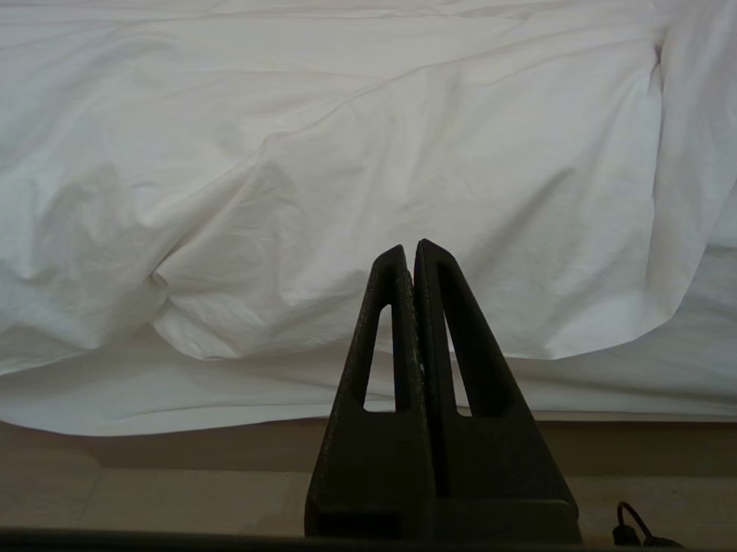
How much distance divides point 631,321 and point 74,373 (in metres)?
0.464

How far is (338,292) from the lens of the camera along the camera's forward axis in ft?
1.146

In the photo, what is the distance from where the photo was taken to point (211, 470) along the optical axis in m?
0.785

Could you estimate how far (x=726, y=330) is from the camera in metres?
0.447

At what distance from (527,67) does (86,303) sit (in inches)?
15.24

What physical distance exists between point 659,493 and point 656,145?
643 millimetres

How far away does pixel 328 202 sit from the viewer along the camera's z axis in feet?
1.158

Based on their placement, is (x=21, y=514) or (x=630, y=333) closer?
(x=630, y=333)

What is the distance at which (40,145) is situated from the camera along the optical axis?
382mm

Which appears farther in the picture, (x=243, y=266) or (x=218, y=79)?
(x=218, y=79)

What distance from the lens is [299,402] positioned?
1.696ft

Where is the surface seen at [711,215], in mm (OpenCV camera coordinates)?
(227, -40, 331)

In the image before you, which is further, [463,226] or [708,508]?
[708,508]

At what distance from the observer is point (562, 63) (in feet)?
1.241

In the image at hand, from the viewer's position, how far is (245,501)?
0.746 metres

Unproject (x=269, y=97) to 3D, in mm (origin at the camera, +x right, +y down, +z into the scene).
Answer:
(-80, -143, 404)

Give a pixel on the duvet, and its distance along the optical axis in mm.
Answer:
[259, 153], 352 mm

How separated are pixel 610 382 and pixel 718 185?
229 mm
